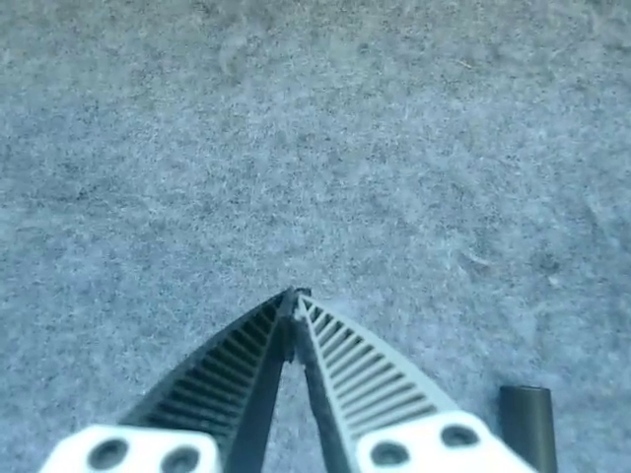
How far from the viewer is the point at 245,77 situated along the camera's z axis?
0.734ft

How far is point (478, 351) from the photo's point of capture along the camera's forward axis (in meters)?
0.182

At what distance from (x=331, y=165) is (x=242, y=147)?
0.044 m

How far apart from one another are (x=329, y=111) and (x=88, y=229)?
126 millimetres

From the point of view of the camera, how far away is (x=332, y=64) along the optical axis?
0.731 ft

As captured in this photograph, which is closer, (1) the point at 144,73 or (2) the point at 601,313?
(2) the point at 601,313

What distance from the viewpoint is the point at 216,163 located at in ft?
0.696

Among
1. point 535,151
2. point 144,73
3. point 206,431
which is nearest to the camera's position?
point 206,431

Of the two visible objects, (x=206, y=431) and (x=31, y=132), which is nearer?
(x=206, y=431)

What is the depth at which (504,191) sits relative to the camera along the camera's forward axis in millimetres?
200

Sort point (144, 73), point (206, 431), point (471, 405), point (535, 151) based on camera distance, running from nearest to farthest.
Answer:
point (206, 431)
point (471, 405)
point (535, 151)
point (144, 73)

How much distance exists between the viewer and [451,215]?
0.650ft

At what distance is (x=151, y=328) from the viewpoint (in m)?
0.192

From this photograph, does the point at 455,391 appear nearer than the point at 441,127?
Yes

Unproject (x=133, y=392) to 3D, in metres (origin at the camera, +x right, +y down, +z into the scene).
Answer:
(-0.076, 0.065, 0.186)

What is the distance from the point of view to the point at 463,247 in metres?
0.194

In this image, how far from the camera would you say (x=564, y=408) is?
0.175 meters

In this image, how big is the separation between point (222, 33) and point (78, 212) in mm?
116

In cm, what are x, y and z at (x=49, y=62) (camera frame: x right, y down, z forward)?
(-14.0, -9.1, 23.4)

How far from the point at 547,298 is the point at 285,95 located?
15.1 cm

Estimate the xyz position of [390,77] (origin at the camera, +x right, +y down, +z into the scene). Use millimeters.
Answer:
(37, -78, 219)

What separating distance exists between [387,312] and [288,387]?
0.052 metres

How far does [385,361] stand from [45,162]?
200 mm
